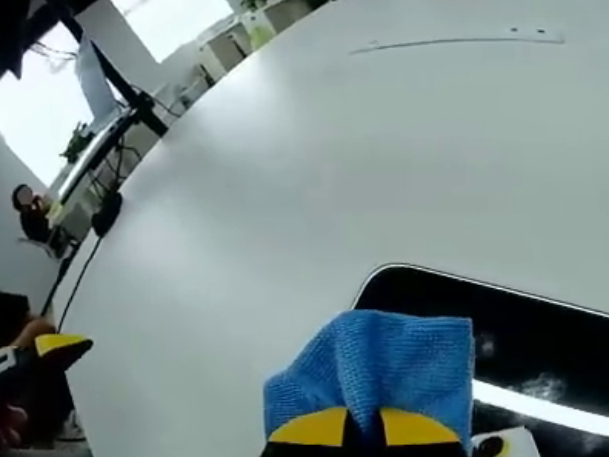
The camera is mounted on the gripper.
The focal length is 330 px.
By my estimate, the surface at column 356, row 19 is 585 millimeters from the camera.
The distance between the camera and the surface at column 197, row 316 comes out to 226 millimeters.
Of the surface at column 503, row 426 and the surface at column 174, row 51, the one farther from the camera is the surface at column 174, row 51.
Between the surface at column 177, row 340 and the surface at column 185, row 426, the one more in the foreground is the surface at column 185, row 426.
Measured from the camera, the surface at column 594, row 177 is 132 millimeters away.
